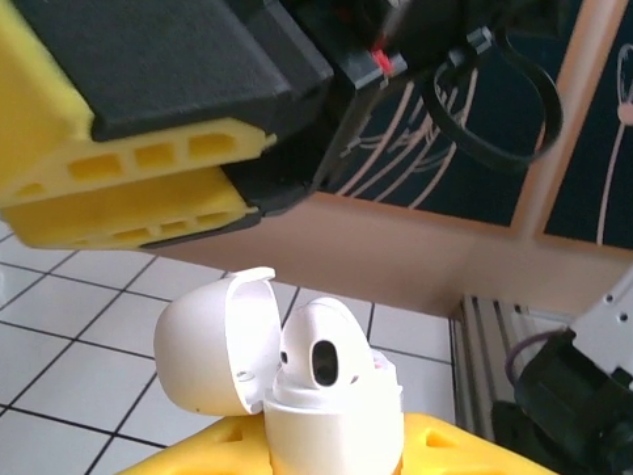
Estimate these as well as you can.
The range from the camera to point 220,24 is 9.9 centimeters.
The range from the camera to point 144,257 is 70.1 centimeters.
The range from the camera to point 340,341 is 7.2 centimeters.
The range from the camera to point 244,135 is 10.8 centimeters.
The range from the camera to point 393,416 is 7.1 centimeters.
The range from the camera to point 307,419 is 6.8 centimeters.
